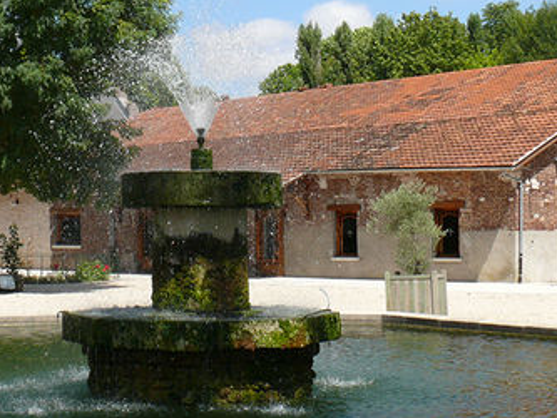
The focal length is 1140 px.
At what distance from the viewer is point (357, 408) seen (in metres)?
12.1

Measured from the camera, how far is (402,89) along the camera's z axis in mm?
42482

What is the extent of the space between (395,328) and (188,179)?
28.7 ft

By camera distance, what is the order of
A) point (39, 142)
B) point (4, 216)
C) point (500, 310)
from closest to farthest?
point (500, 310), point (39, 142), point (4, 216)

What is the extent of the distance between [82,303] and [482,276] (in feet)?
39.8

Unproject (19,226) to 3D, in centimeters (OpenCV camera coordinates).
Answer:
(-1044, 70, 4579)

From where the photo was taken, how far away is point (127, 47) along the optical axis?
31.8 m

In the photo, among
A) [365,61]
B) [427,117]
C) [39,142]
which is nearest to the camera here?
[39,142]

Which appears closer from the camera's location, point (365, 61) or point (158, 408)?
point (158, 408)

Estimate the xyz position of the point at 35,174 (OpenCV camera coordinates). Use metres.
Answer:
(-6.89, -0.98, 32.20)

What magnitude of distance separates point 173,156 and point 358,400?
106 feet

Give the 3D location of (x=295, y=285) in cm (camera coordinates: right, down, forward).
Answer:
(46, 210, 3199)

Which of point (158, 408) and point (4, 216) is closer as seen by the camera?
point (158, 408)

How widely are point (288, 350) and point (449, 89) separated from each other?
2935 cm

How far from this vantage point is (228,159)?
138 ft

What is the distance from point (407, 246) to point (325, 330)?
1800cm

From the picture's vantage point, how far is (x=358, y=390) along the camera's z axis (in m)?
13.4

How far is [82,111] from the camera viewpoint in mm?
30197

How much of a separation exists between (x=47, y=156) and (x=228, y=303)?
20.2 meters

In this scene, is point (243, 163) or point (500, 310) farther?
point (243, 163)

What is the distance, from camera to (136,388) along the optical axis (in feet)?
40.9

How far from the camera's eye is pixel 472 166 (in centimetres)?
3198

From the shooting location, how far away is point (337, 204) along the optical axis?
36.1 meters
